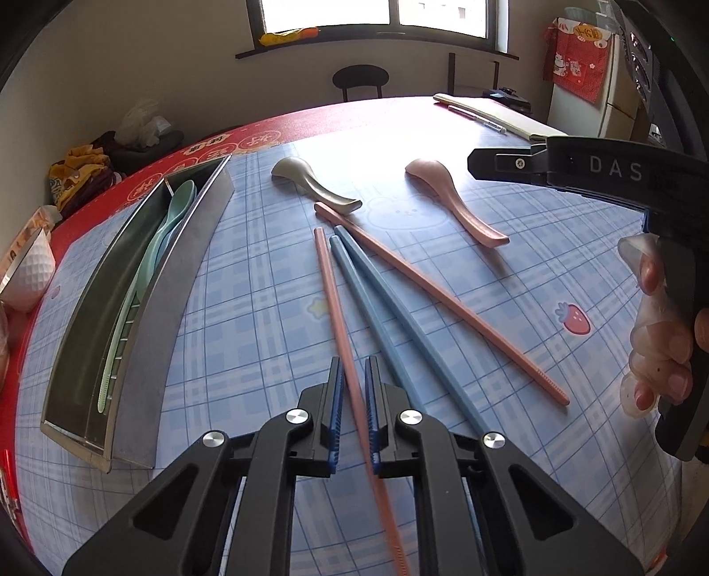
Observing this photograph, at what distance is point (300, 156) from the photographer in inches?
11.70

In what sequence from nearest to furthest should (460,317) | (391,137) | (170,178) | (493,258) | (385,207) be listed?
(460,317) → (493,258) → (385,207) → (170,178) → (391,137)

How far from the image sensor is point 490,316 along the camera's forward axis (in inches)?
5.65

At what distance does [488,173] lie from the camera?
0.124m

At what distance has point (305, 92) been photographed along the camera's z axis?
0.951 meters

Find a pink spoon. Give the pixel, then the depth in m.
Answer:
[448, 195], 0.205 m

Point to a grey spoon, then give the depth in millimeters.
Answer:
(310, 182), 234 millimeters

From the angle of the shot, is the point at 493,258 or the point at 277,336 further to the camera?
the point at 493,258

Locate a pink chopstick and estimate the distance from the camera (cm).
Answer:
(330, 284), 16.2 cm

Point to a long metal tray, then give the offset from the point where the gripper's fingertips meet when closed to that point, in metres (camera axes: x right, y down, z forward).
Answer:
[195, 248], offset (-0.118, -0.070, 0.050)

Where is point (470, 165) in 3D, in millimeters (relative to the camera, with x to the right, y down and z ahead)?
(67, -73, 133)

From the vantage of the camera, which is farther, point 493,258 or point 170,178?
point 170,178

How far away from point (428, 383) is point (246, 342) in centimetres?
10.1

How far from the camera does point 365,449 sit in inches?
4.18

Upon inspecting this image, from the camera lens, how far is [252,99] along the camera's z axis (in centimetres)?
89.9

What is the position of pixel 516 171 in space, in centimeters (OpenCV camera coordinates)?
(8.0, -6.0, 10.5)

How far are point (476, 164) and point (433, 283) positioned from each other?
0.074 m

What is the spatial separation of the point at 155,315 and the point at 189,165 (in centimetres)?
35.0

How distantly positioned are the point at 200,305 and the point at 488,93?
148.3 centimetres

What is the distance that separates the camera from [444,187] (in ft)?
0.686

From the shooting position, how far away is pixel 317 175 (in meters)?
0.259

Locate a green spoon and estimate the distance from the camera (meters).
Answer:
(171, 222), 0.196 meters
